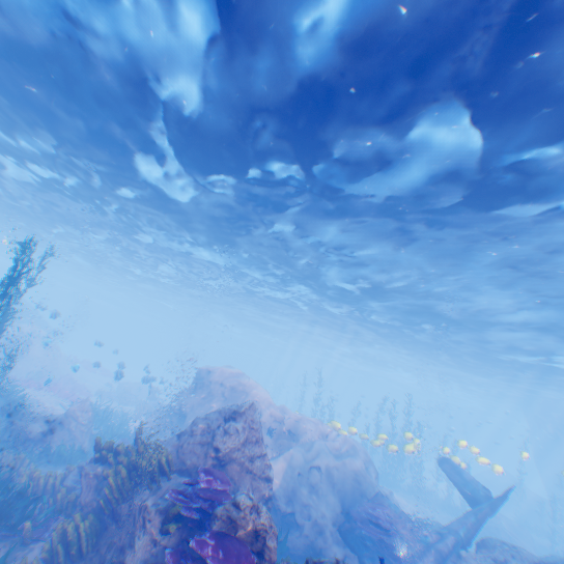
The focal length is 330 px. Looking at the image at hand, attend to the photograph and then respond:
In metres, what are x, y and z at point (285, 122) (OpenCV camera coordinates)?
(0.09, -4.81, 9.90)

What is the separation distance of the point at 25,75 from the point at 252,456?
1445 centimetres

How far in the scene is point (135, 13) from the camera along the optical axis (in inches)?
307

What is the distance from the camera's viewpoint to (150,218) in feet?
66.8

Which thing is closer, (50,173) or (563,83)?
(563,83)

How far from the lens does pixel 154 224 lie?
21206mm

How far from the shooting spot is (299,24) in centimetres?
708

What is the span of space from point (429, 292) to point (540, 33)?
14.7 meters

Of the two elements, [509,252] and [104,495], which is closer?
[104,495]

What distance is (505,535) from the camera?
23472 millimetres

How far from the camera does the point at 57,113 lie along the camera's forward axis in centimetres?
1251

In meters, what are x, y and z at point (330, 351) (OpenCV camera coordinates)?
(7.73, 11.34, 54.73)

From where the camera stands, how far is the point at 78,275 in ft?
177

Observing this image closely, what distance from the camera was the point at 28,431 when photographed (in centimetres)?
1419

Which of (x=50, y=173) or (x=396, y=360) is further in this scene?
(x=396, y=360)

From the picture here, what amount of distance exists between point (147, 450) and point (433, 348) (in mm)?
29989

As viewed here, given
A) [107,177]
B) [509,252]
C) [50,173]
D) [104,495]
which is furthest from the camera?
[50,173]

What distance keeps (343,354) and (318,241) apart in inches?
1527

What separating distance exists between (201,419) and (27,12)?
12.3 m

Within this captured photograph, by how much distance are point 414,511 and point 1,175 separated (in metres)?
35.9

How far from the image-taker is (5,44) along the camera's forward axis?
9.78m

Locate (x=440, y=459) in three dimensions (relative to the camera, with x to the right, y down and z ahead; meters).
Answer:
(7.97, 8.98, 17.38)

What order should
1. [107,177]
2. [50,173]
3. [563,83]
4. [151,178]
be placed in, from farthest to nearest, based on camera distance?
1. [50,173]
2. [107,177]
3. [151,178]
4. [563,83]
